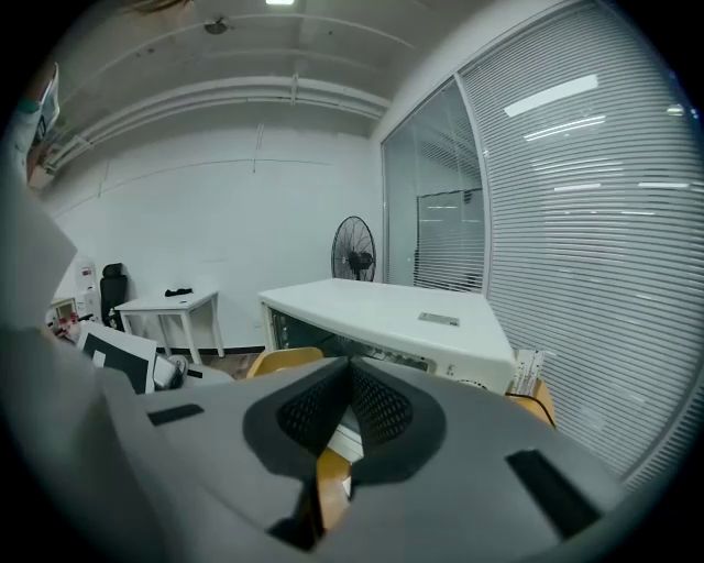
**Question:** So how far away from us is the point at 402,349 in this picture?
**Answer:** 0.16 metres

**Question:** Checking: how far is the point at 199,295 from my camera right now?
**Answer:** 1.25 metres

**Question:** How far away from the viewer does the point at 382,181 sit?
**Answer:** 1.69 metres

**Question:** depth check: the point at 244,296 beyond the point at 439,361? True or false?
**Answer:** true

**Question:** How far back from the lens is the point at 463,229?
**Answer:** 0.90 metres

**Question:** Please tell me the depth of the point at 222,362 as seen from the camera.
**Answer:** 1.38 metres

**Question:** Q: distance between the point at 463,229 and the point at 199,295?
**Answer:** 2.24 metres

